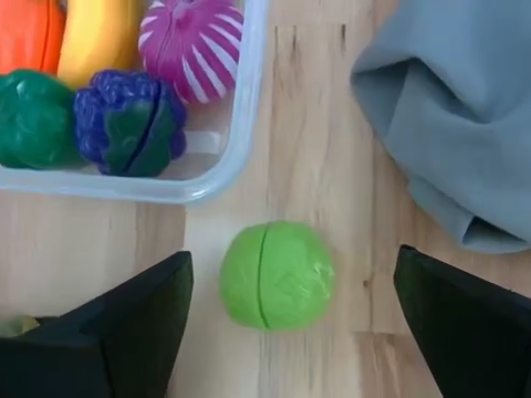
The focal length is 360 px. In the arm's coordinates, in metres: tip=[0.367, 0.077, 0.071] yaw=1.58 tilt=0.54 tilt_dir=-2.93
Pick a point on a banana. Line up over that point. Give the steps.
Banana: pixel (100, 40)
Going straight down, the gripper lands at: (294, 265)
Gap right in the image ≈ -0.092 m
Gap up in the image ≈ 0.110 m
Image right, in the arm's axes = (cos(yaw), sin(yaw)) = (cos(1.58), sin(1.58)) = (-0.009, 1.000)
Image up, in the arm's axes = (-sin(yaw), cos(yaw)) = (-1.000, -0.009)
Move = gap right × image right + gap up × image up = -0.092 × (-0.009, 1.000) + 0.110 × (-1.000, -0.009) = (-0.109, -0.093) m
Target = tip + move = (0.367, 0.077) + (-0.109, -0.093) = (0.258, -0.016) m
Length of the move = √((-0.109)² + (-0.093)²) = 0.143 m
Lined up to begin with (within 0.02 m)? 0.143 ≥ 0.02, so no
